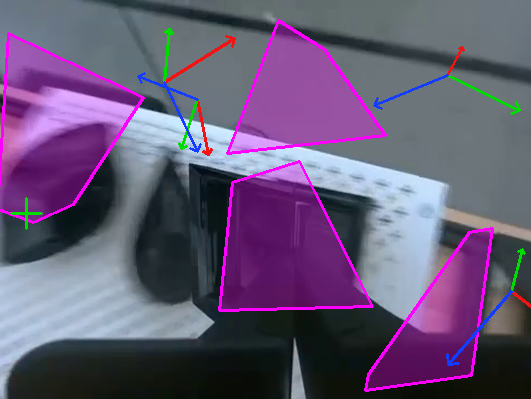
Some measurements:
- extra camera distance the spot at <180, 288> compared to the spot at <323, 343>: 0.136 meters
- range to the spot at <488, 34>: 1.420 meters
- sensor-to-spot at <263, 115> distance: 1.399 meters
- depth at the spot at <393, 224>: 0.226 meters
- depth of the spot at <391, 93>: 1.368 meters
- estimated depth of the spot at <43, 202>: 0.235 meters
